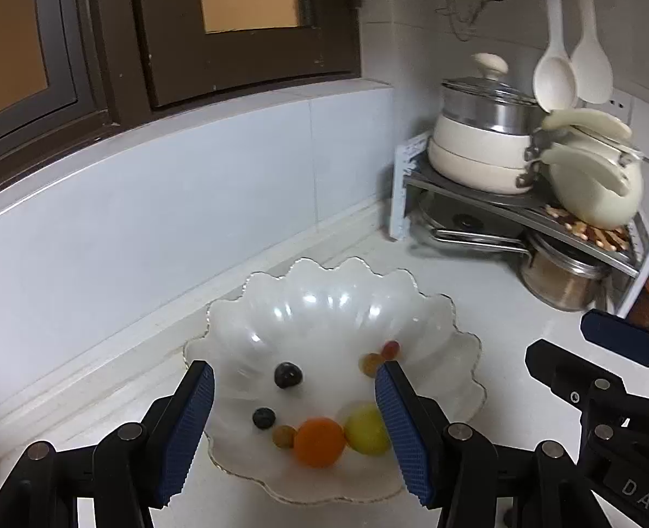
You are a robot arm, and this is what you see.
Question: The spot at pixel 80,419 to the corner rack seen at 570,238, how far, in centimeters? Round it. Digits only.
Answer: 65

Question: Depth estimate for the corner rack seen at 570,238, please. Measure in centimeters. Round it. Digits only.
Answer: 35

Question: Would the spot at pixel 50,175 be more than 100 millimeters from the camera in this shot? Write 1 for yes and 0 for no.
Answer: 1

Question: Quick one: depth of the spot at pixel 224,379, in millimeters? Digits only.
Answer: 315

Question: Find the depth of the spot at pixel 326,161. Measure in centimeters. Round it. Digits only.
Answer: 45

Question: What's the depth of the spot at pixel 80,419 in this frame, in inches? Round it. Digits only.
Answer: 11

